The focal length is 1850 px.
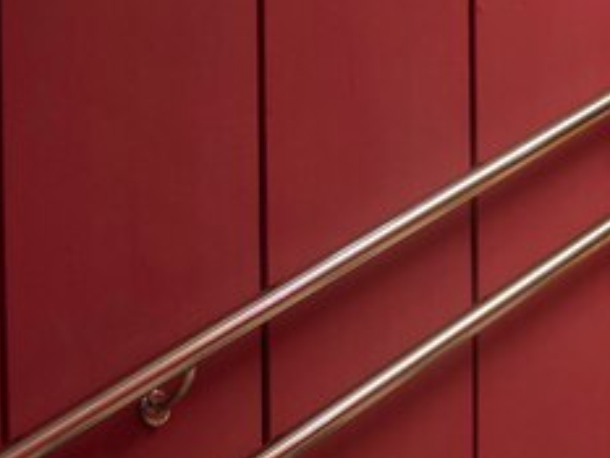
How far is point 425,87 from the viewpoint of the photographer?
9.76 feet

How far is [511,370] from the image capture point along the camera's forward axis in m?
3.12

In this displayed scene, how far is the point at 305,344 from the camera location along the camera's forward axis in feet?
9.09

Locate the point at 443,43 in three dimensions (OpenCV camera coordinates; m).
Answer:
(0.22, -0.30, 3.01)

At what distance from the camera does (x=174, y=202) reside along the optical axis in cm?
261

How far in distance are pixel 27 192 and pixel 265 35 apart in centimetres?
50

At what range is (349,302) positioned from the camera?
2.84m

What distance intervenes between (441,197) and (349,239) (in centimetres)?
17

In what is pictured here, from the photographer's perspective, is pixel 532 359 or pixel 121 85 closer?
pixel 121 85

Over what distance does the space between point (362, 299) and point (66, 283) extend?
55 centimetres

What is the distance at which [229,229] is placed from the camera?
2679mm

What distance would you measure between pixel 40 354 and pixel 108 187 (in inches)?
10.1

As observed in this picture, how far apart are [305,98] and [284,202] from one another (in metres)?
0.17

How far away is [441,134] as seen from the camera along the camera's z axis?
9.81 feet

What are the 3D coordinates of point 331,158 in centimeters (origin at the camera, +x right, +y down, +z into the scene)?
(4, -11, 283)

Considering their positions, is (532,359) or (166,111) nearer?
(166,111)

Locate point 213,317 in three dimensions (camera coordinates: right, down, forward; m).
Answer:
(-0.13, 0.13, 2.65)

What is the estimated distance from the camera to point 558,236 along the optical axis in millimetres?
3201

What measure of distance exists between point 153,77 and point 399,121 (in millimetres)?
493

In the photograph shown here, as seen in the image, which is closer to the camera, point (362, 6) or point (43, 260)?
point (43, 260)

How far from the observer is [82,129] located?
8.22 feet
